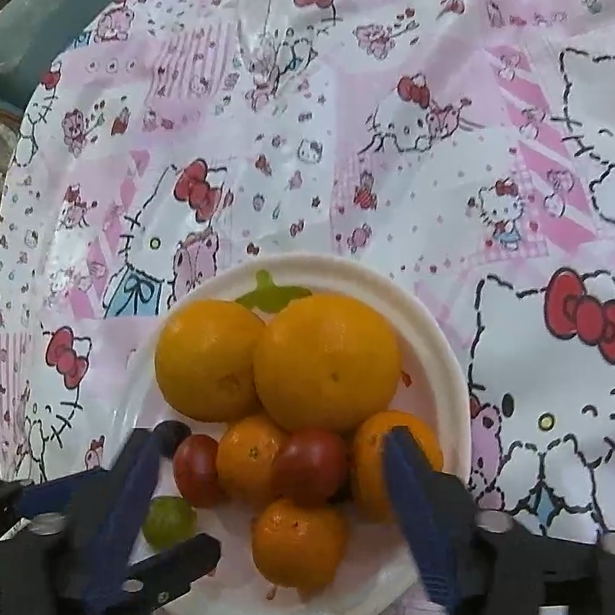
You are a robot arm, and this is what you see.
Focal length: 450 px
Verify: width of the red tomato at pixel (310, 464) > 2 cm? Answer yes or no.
yes
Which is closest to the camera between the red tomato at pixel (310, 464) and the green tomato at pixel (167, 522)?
red tomato
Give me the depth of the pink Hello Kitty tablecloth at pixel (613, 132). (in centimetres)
16.5
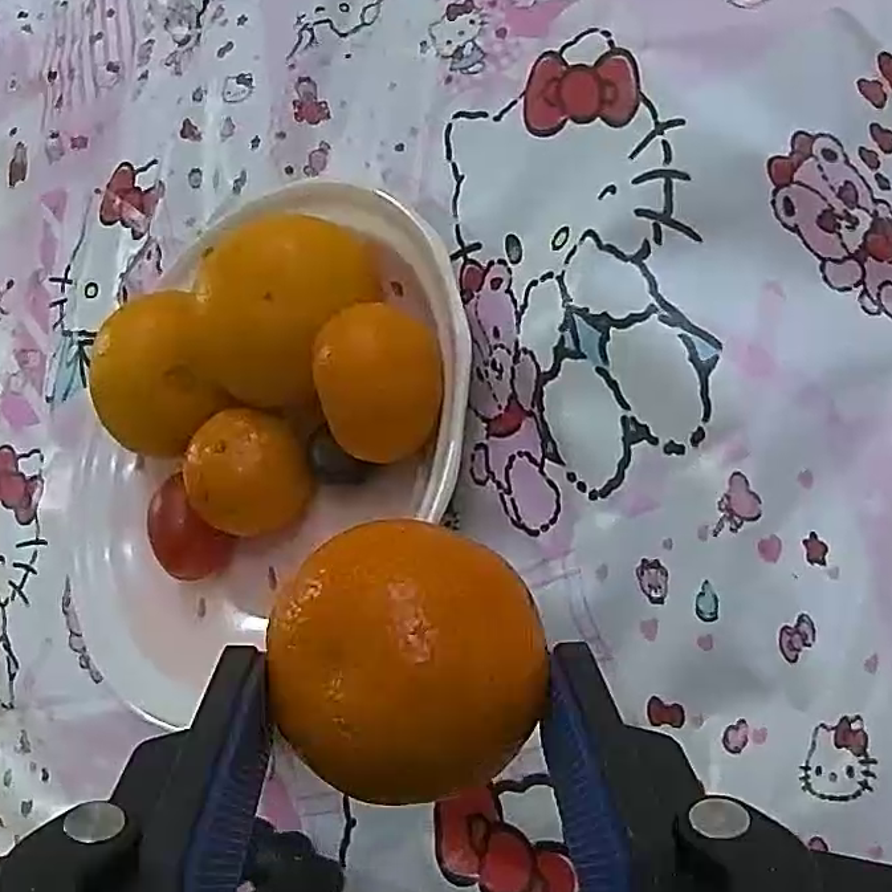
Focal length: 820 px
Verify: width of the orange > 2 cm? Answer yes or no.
yes
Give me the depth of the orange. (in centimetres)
10.8
